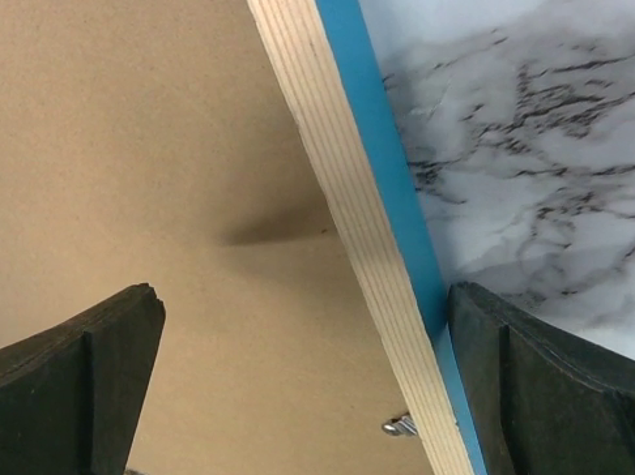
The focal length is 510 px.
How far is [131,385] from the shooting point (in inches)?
4.98

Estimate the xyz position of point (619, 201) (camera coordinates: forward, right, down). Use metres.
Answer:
(0.116, 0.070, -0.008)

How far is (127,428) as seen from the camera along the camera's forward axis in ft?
0.407

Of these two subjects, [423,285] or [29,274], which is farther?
[29,274]

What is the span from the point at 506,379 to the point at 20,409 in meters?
0.088

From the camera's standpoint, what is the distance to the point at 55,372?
9.1cm

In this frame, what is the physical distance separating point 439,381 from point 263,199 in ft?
0.242

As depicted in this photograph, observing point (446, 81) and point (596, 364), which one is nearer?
point (596, 364)

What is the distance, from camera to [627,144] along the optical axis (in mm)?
108

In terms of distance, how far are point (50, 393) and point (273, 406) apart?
0.444 ft

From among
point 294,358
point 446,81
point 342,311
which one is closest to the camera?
point 446,81

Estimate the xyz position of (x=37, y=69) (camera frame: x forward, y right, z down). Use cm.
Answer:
(16.1, -8.9, -5.3)

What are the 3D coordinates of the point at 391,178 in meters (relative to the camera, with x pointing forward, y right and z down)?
(0.125, 0.018, -0.015)

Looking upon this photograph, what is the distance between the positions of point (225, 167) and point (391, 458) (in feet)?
0.425

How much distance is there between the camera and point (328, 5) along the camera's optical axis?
0.344ft

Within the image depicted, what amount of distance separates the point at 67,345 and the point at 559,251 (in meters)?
0.115

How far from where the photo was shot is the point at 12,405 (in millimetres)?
79

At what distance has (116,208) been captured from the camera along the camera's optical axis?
183 mm

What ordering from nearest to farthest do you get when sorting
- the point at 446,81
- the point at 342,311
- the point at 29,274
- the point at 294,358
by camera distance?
the point at 446,81
the point at 342,311
the point at 294,358
the point at 29,274

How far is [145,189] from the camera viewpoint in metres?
0.171

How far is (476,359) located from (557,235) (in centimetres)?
3.7

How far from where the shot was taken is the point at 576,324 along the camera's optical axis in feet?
0.463

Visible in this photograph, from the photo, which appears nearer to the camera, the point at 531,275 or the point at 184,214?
the point at 531,275
